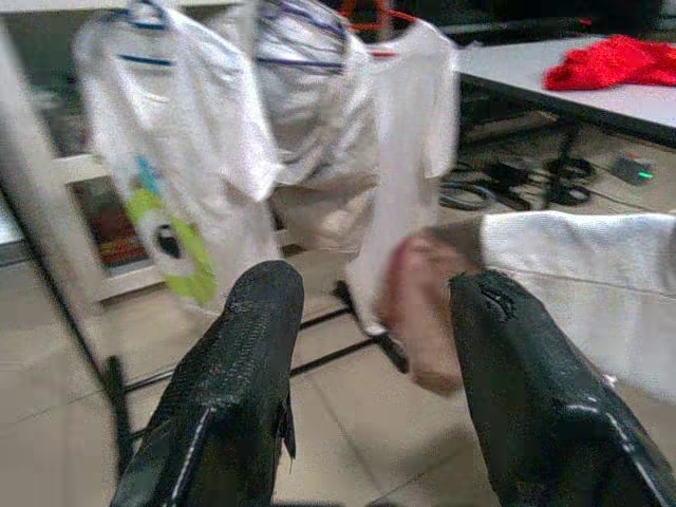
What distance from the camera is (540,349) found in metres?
0.07

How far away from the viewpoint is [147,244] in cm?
84.7

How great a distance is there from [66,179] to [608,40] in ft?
3.82

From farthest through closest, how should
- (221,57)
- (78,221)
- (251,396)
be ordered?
(78,221) > (221,57) > (251,396)

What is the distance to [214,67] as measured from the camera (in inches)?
23.16

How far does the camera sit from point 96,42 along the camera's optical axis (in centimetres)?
65.5

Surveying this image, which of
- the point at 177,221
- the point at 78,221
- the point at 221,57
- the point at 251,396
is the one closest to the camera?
the point at 251,396

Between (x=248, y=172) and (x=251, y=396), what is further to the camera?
(x=248, y=172)

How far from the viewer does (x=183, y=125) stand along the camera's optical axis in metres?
0.66

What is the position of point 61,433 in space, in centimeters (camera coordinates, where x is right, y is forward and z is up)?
(-61.2, 93.1, -39.1)

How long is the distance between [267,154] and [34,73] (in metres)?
0.69

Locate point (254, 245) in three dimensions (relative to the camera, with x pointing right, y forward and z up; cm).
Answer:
(-15.9, 77.1, 1.4)

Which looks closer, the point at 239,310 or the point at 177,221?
the point at 239,310

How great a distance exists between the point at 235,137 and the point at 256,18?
207 mm

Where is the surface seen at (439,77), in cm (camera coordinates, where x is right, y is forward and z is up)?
(17.4, 77.1, 31.7)

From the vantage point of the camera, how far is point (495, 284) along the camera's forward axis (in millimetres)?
83

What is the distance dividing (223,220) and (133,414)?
541 millimetres

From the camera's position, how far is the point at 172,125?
2.179ft

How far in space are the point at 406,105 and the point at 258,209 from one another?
33.9cm

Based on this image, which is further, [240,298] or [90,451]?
[90,451]

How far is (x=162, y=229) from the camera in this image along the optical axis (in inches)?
31.70

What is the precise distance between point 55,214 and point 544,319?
48.07 inches

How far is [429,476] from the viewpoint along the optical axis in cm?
84.8
